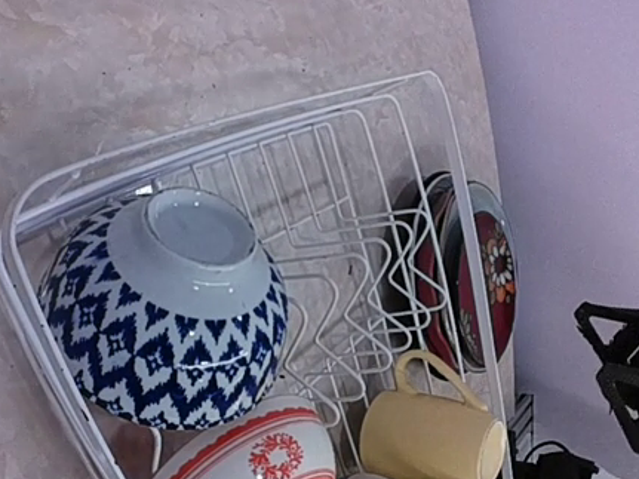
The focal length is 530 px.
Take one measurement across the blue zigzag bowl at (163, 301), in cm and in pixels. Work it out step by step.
True span ≈ 10.0 cm
Edge pixels: (119, 202), (221, 422)
Span in the image = √((221 - 119)² + (422 - 202)²) = 242 px
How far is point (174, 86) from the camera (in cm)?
30.6
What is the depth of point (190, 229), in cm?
19.4
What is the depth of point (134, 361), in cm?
17.9
